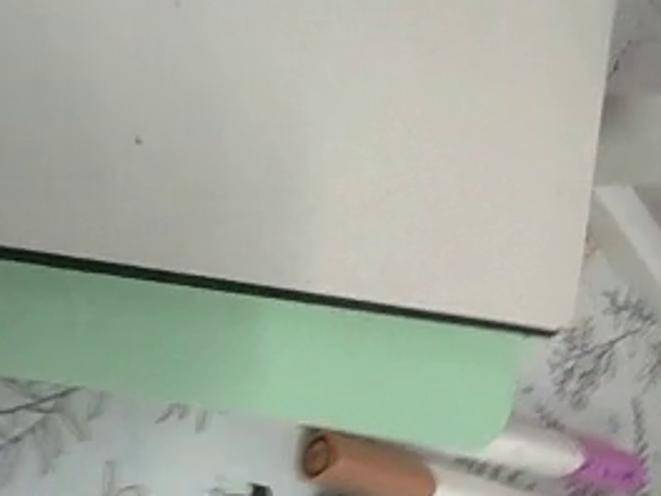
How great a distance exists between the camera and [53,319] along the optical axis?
0.192 meters

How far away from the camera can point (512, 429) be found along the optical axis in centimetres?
26.2

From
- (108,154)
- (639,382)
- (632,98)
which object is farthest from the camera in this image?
(639,382)

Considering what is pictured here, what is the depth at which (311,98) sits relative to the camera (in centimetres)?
20.4

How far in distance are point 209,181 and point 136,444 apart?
0.177 feet

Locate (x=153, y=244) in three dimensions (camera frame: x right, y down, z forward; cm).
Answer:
(-2.9, 0.0, 19.0)

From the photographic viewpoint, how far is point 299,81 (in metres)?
0.203

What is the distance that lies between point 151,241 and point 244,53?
1.45 inches

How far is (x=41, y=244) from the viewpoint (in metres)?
0.181

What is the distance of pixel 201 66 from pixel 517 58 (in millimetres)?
71

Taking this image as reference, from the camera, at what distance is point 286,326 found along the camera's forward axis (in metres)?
0.217

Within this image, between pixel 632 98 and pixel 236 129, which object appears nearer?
pixel 236 129

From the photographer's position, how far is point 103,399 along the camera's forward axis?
20.7 centimetres

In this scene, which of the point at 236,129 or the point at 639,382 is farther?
the point at 639,382

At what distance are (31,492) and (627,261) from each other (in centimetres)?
17.2

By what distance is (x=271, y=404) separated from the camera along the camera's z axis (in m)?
0.214

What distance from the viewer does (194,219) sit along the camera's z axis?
19.3 cm

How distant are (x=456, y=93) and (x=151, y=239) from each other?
0.232ft

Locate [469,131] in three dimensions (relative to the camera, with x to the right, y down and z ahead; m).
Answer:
(0.029, -0.024, 0.223)

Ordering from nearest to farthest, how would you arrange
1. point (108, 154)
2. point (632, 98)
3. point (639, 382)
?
point (108, 154)
point (632, 98)
point (639, 382)

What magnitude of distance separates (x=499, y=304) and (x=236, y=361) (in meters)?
0.058

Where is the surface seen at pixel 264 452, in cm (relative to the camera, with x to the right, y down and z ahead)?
(-1.3, 4.3, 22.7)
